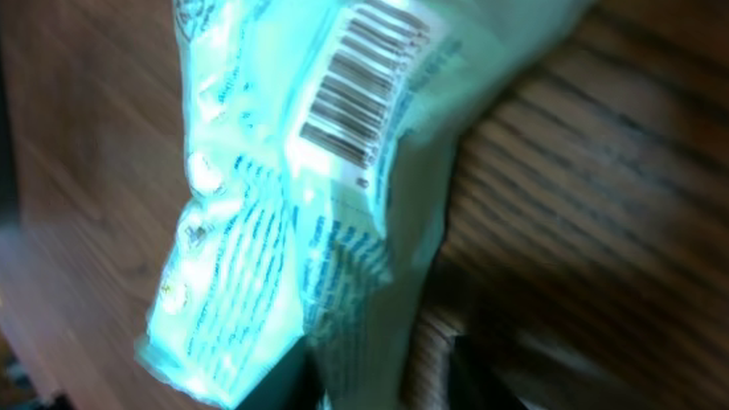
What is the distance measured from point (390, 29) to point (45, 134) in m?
0.246

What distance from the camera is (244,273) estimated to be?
95 mm

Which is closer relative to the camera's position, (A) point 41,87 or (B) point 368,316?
(B) point 368,316

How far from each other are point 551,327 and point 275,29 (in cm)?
7.9

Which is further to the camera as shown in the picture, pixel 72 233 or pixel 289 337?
pixel 72 233

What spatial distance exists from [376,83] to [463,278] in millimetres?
50

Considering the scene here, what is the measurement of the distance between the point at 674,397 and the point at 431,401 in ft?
0.177

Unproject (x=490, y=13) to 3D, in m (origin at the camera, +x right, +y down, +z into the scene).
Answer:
(0.020, -0.030, 0.066)

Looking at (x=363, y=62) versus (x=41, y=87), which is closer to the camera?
(x=363, y=62)

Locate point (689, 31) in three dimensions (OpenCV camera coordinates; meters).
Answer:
(0.049, -0.026, 0.062)

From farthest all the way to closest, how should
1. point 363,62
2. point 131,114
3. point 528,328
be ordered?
point 131,114 > point 528,328 > point 363,62

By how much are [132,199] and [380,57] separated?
6.32 inches

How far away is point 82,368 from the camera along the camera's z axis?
29.1cm

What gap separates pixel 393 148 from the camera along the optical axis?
7.0 centimetres

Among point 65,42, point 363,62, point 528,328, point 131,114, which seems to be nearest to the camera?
point 363,62

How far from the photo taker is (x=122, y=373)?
24.5 centimetres

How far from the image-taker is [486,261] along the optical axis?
9.1 centimetres

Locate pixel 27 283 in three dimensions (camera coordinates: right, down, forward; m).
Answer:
(-0.251, 0.059, 0.329)

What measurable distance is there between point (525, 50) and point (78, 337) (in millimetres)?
317

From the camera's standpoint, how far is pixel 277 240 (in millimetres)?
89

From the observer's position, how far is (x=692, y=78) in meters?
0.063

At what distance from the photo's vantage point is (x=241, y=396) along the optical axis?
99mm

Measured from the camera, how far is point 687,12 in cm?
6.1
